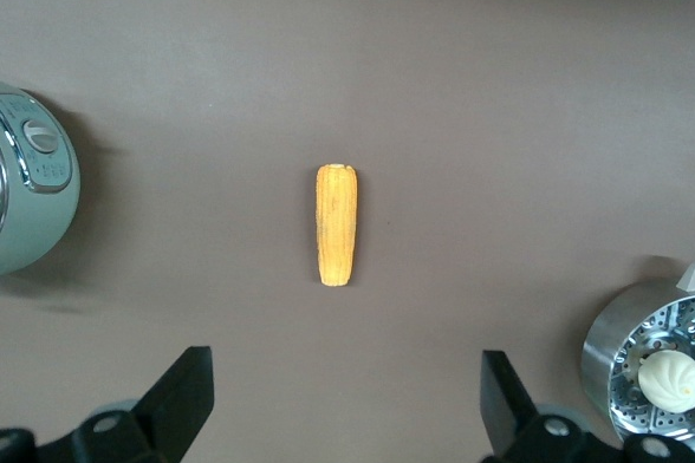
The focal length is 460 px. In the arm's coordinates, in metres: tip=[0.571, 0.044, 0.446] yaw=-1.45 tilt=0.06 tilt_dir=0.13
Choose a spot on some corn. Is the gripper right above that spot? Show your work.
Corn: pixel (337, 180)
Where the gripper would land: (370, 221)
Offset right in the image ≈ -0.039 m
Offset up in the image ≈ 0.057 m
Image right, in the arm's axes = (cos(yaw), sin(yaw)) = (cos(-1.45), sin(-1.45)) = (0.121, -0.993)
Image up, in the arm's axes = (-sin(yaw), cos(yaw)) = (0.993, 0.121)
Move = offset right × image right + offset up × image up = -0.039 × (0.121, -0.993) + 0.057 × (0.993, 0.121) = (0.052, 0.046) m
Target = tip + move = (0.571, 0.044) + (0.052, 0.046) = (0.623, 0.090) m
Length of the move = √(0.052² + 0.046²) = 0.069 m
Lined up (within 0.02 m)? 0.069 ≥ 0.02, so no
